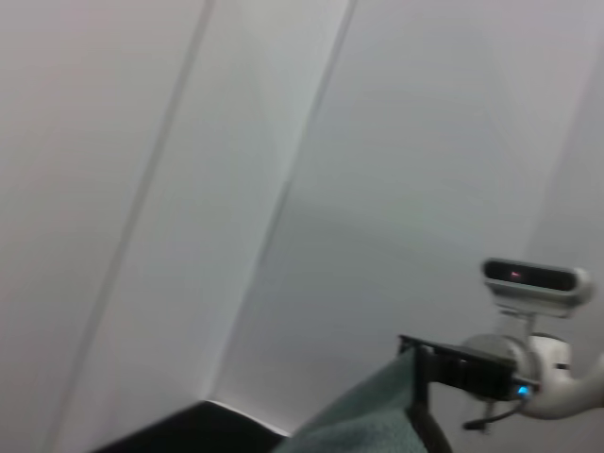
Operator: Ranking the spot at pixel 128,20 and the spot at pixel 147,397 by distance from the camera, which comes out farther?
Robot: Of the two, the spot at pixel 128,20 and the spot at pixel 147,397, the farther is the spot at pixel 147,397.
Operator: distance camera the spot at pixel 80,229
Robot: The spot at pixel 80,229 sits 52.8 centimetres from the camera.
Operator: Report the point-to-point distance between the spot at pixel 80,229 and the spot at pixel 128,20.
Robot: The distance from the spot at pixel 80,229 to the spot at pixel 128,20 is 19.0 centimetres.
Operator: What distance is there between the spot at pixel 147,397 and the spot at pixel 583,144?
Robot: As the crow flies, the spot at pixel 147,397 to the spot at pixel 583,144 is 84.2 centimetres.
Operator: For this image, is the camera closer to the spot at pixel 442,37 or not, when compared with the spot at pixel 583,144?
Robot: Yep
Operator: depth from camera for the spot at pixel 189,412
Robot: Relative to the camera, the spot at pixel 189,412 sits at a depth of 83.7 centimetres.
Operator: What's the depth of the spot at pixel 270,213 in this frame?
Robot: In this image, the depth of the spot at pixel 270,213 is roughly 91.1 centimetres.
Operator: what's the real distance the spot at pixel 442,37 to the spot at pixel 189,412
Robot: The spot at pixel 442,37 and the spot at pixel 189,412 are 68.1 centimetres apart.
